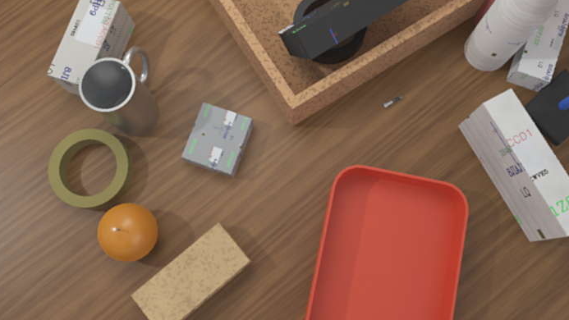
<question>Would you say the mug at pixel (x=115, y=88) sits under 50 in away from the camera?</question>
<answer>yes</answer>
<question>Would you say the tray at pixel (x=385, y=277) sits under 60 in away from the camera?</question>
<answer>yes</answer>
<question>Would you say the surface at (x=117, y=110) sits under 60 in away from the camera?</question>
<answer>yes</answer>
